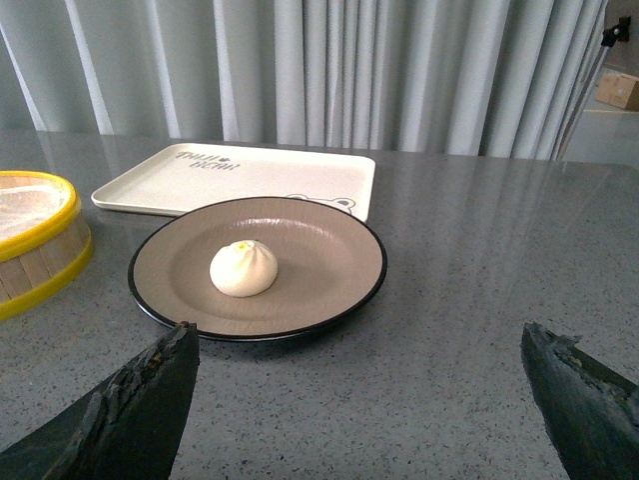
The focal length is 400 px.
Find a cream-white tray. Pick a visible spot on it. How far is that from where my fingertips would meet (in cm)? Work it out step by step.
Where the fingertips would meet: pixel (351, 334), depth ~ 10.0 cm
Cream-white tray: pixel (187, 177), depth ~ 63.2 cm
Forward = object depth - fingertip depth = 63.2 - 10.0 = 53.2 cm
Right of the fingertips ~ -21.9 cm
Down from the fingertips ~ -13.0 cm
Distance = sqrt(forward**2 + right**2 + down**2) = sqrt(53.2**2 + (-21.9)**2 + (-13.0)**2) = 59.0 cm
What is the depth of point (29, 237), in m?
0.337
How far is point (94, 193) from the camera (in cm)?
53.6
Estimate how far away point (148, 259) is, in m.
0.345
